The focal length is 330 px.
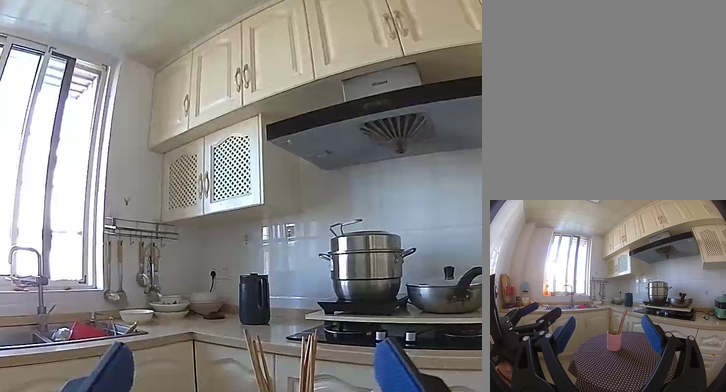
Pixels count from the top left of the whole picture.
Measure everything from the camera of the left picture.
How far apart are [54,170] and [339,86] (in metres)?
1.49

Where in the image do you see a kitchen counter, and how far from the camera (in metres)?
[196, 331], 1.328 metres

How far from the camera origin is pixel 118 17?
1610 millimetres

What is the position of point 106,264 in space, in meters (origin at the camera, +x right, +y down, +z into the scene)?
(-0.737, 0.352, 1.664)

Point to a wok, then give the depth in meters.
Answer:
(449, 295), 0.844 meters

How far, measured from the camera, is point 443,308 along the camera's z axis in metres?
0.86

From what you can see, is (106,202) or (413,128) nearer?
(413,128)

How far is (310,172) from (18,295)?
1.60m

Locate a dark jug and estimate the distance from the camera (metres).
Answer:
(254, 298), 1.455 metres

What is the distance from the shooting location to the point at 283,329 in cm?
129.2

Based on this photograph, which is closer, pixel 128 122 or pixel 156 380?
pixel 156 380

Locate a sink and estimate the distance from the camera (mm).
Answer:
(34, 335), 1144 mm

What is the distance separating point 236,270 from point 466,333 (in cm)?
138.9

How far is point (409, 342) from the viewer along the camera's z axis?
0.85 meters

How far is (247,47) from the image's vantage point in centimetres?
159.6

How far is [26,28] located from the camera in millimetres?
1493

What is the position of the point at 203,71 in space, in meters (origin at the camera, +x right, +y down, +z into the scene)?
(-0.211, -0.711, 1.788)

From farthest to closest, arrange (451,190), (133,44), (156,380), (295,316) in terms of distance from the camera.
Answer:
(133,44) > (295,316) > (451,190) > (156,380)

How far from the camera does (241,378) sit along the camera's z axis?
3.620ft

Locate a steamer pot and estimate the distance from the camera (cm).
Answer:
(366,264), 109.6 cm

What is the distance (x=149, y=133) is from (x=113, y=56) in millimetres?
611

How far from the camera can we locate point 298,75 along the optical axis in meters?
1.35
